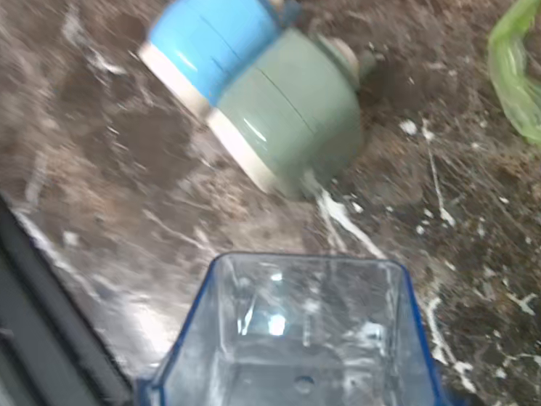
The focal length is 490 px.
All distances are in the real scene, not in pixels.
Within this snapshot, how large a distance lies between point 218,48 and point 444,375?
201mm

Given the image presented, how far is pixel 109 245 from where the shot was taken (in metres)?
0.327

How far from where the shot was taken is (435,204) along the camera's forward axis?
0.937 ft

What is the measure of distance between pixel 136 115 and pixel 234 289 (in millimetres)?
245

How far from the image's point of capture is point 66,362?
1.038 ft

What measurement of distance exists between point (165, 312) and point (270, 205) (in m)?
0.087

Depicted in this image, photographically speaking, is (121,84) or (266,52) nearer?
(266,52)

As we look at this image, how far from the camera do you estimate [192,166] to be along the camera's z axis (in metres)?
0.325

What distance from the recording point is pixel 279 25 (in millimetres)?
260

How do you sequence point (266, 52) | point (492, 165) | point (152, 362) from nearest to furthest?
point (266, 52) < point (492, 165) < point (152, 362)

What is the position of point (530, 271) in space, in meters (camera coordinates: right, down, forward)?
(0.145, 0.035, 0.267)

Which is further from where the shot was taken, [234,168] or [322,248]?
[234,168]

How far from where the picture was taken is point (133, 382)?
30.5 centimetres

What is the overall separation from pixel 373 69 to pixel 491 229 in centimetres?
11.8

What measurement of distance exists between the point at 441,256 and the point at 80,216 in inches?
9.11

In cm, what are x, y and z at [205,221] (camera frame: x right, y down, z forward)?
(-4.0, 0.9, 31.6)

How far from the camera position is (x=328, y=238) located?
0.296m

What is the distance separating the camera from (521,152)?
0.280 m

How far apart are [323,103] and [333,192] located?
8.2cm

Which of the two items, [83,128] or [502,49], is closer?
[502,49]

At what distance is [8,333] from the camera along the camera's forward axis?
330 mm

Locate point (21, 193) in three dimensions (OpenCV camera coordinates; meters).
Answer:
(-0.170, -0.008, 0.350)

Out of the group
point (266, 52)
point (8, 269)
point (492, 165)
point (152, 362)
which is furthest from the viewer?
point (8, 269)
